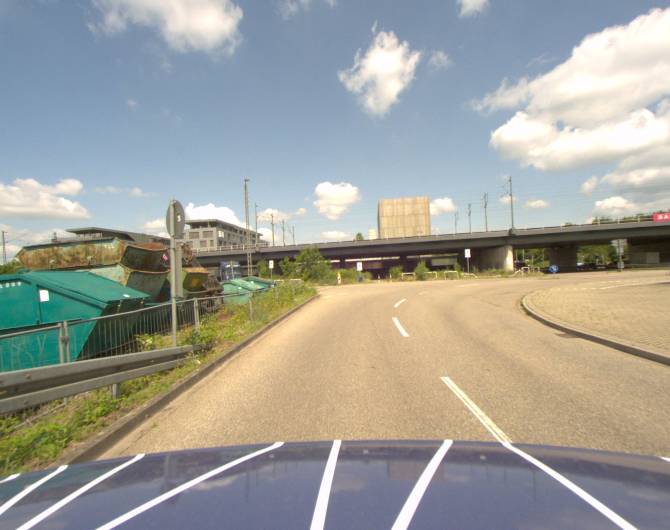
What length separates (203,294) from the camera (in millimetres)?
12511

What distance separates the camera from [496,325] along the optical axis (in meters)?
9.03

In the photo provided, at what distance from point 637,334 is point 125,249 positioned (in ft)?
38.8

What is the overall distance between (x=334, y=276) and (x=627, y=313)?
125ft

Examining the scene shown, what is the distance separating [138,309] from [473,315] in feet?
31.9

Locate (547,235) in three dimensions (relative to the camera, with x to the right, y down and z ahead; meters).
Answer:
(33.31, -4.52, 51.17)

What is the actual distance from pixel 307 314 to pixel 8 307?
8615 millimetres

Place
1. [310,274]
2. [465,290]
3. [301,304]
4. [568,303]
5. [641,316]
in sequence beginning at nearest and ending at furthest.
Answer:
[641,316] → [568,303] → [301,304] → [465,290] → [310,274]

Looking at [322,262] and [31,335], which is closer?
[31,335]

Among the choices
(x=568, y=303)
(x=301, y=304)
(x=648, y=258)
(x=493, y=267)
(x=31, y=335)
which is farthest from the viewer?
(x=648, y=258)

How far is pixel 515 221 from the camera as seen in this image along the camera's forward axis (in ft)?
164

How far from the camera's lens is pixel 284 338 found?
833 cm

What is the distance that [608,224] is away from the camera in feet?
155

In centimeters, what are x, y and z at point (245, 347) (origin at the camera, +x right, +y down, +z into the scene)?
(-191, 177, 701)

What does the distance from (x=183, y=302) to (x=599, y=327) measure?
458 inches

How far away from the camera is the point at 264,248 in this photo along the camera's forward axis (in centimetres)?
6034

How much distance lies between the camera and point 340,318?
11.2 meters

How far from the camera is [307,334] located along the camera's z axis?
8774 millimetres

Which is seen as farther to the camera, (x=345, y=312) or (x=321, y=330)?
(x=345, y=312)

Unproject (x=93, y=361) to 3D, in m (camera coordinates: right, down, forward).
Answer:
(-4.93, 1.97, 6.69)

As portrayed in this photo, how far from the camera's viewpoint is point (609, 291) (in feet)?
44.2

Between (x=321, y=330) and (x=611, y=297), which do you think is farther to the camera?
(x=611, y=297)

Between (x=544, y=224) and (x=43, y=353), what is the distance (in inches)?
2268
